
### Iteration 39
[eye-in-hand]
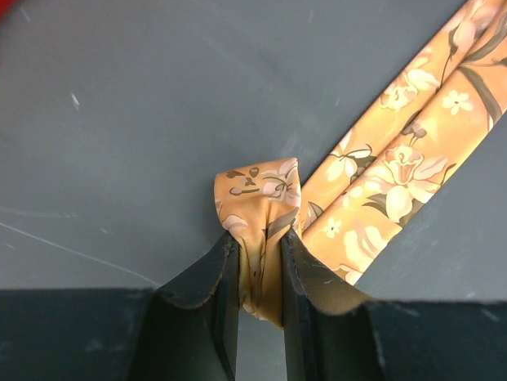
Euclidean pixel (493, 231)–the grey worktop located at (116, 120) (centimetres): 20.5

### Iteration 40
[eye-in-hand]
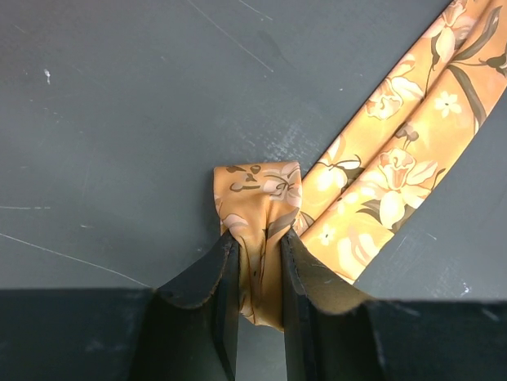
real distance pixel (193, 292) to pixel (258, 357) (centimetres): 9.5
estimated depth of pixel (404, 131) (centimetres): 17.1
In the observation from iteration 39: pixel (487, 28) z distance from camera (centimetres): 17.4
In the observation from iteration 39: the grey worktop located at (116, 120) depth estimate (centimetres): 15.8

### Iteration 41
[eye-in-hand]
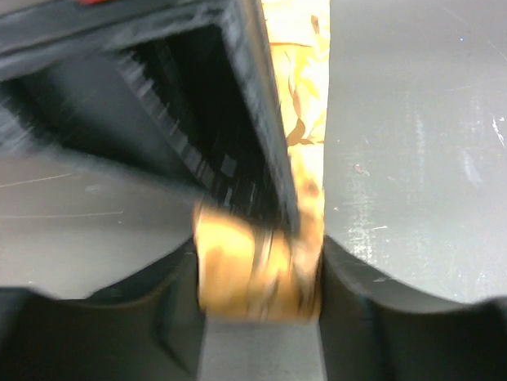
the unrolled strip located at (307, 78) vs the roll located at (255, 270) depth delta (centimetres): 3.1
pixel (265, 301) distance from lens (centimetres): 10.6
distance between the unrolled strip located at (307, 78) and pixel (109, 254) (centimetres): 12.1

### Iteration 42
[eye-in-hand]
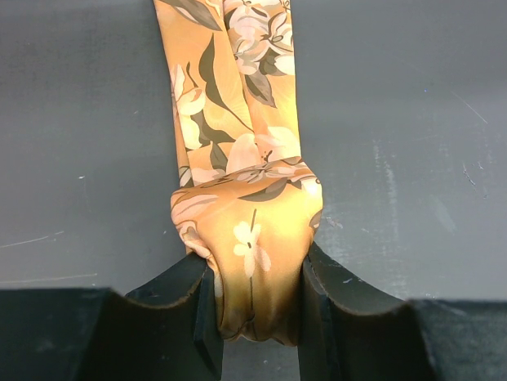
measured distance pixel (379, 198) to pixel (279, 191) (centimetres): 6.6
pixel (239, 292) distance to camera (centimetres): 10.2

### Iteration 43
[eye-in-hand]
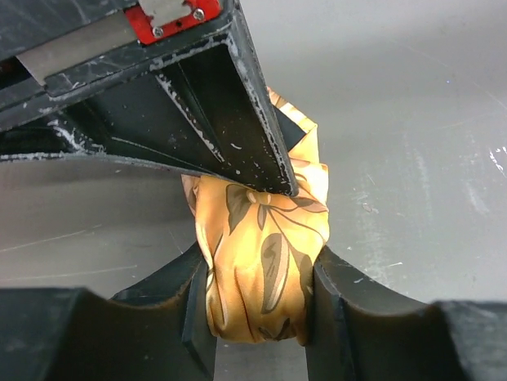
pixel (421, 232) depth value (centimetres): 15.2
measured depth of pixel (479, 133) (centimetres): 16.2
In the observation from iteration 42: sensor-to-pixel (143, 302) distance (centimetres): 6.8
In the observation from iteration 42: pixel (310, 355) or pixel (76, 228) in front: pixel (310, 355)
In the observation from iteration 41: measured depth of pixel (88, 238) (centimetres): 15.0
